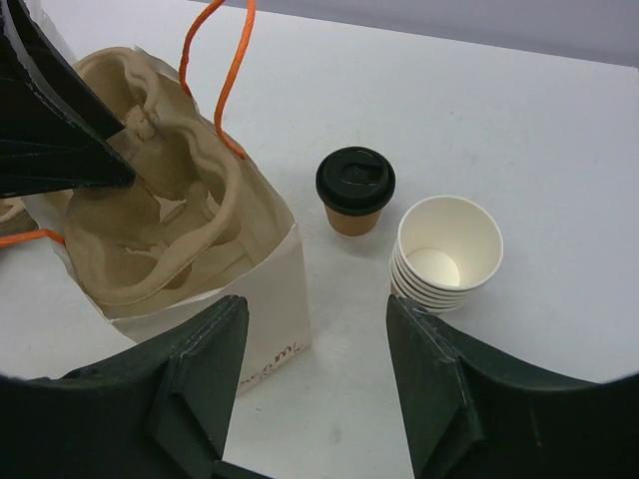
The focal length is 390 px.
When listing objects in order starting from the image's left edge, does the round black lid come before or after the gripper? after
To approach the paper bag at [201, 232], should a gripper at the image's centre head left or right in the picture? left
